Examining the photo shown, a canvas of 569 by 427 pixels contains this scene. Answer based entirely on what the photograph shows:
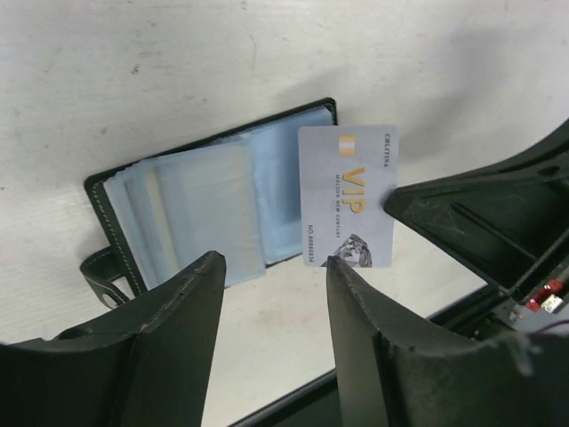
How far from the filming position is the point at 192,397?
0.340 ft

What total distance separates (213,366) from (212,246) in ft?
0.362

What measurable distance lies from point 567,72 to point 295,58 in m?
0.337

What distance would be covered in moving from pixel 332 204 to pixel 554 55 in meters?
0.317

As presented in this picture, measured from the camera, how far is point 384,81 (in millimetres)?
273

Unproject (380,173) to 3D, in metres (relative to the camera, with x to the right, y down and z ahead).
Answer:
(0.053, -0.022, 0.212)

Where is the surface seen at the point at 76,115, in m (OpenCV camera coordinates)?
(-0.099, -0.047, 0.182)

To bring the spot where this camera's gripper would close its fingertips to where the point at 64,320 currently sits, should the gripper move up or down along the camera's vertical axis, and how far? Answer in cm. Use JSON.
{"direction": "down", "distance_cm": 4.2}

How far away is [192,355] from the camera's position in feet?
0.337

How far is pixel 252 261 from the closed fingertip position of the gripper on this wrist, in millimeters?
108

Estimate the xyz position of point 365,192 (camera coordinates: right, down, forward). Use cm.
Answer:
(4.6, -1.2, 21.8)

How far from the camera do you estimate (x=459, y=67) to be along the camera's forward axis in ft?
1.007

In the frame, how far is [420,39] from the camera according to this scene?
276 mm

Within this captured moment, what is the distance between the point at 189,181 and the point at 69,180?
0.060m

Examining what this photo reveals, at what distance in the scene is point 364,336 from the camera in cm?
7.5

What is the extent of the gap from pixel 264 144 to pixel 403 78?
12.2cm

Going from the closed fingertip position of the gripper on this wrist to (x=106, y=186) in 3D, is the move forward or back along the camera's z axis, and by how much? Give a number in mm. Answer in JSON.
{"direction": "forward", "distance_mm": 47}

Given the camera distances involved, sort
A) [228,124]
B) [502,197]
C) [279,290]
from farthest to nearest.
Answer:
[279,290] > [228,124] > [502,197]

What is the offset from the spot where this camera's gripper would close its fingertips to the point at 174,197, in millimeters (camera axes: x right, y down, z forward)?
(-57, -27, 66)

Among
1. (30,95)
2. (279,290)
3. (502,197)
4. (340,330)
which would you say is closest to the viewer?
(340,330)

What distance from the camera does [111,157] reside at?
0.649ft

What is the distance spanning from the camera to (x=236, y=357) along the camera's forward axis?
0.986 ft

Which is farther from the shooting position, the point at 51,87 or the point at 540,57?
the point at 540,57

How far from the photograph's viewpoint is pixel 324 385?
0.383 m

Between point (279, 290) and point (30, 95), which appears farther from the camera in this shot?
point (279, 290)

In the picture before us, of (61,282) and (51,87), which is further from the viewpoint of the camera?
(61,282)

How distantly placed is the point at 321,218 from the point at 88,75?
0.140m
